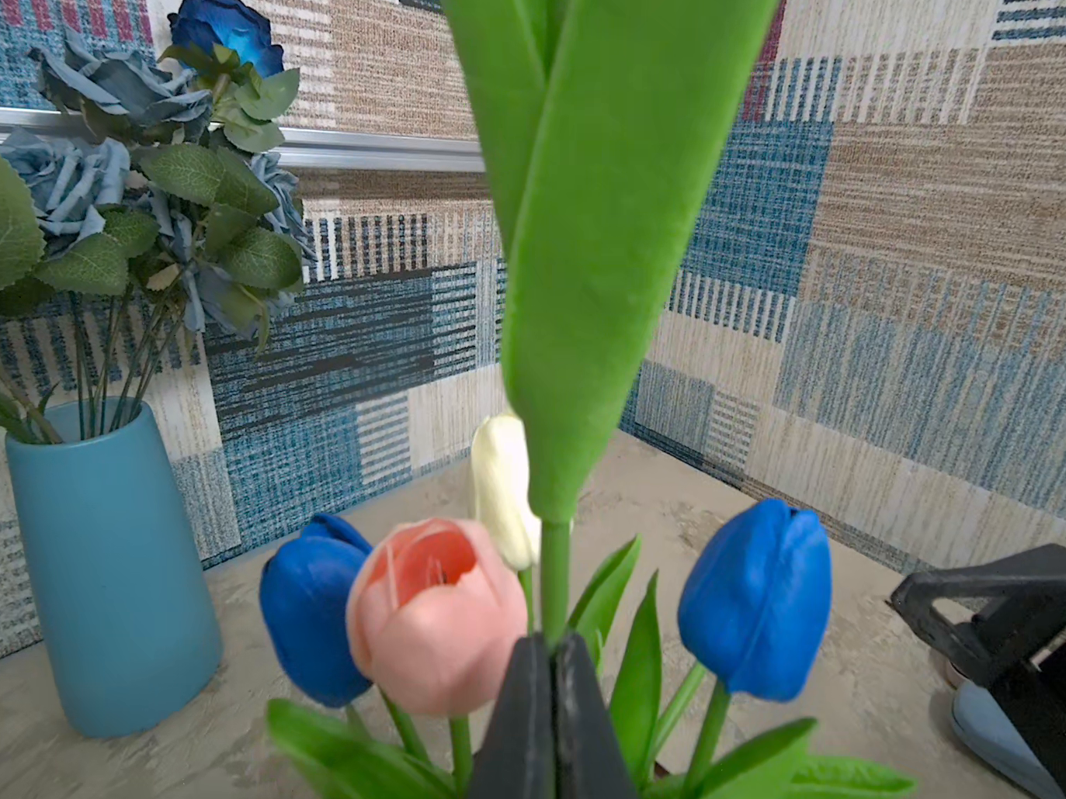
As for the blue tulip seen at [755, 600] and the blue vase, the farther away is the blue vase.
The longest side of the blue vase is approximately twenty-two centimetres.
